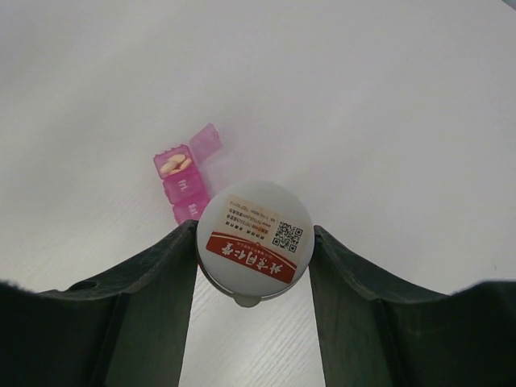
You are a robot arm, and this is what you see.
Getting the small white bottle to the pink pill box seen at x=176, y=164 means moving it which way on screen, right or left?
left
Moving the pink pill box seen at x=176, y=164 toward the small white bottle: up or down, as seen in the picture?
down
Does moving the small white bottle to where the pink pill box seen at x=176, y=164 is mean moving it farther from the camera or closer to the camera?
farther
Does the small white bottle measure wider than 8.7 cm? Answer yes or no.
no
